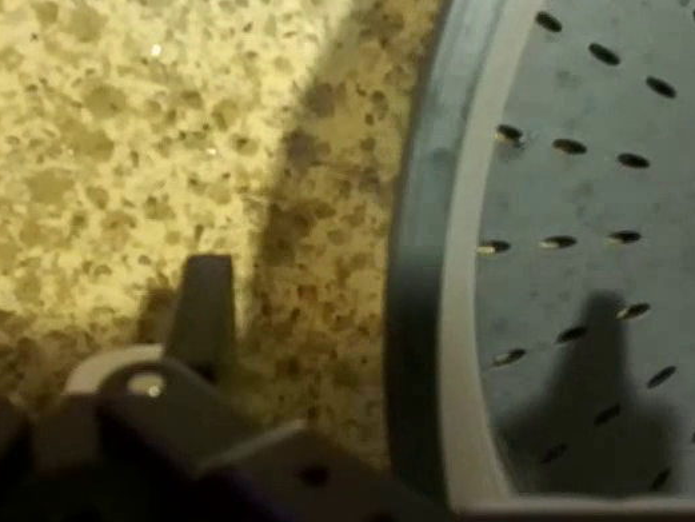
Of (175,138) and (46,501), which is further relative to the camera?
(175,138)

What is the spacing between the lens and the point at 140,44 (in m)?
0.188

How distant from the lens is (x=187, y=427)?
4.21 inches

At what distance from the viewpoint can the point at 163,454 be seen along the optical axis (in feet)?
0.338

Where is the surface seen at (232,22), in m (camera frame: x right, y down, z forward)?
(-0.023, -0.047, 0.191)

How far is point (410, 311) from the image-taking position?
150 millimetres

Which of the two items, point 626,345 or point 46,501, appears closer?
point 46,501

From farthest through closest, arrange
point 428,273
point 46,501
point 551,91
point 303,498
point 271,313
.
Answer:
1. point 271,313
2. point 551,91
3. point 428,273
4. point 46,501
5. point 303,498

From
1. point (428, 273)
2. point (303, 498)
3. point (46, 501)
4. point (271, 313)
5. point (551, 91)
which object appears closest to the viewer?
point (303, 498)

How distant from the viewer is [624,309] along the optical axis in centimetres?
20.5

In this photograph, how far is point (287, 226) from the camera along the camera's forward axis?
202 millimetres

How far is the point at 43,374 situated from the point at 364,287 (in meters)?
0.068

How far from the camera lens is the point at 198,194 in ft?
0.645

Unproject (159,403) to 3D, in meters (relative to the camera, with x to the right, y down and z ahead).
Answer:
(-0.021, 0.016, 0.112)

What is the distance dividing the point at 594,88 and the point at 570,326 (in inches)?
1.89

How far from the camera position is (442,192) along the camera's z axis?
143 mm

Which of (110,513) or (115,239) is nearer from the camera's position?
(110,513)

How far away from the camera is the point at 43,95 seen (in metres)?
0.185

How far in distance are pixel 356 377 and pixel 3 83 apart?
0.094 metres

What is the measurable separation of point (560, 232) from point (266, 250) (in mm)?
60

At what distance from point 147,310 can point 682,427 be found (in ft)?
0.386

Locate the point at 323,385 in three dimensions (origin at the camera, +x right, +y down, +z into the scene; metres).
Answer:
(-0.005, 0.026, 0.212)

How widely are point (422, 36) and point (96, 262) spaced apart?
8.1 centimetres
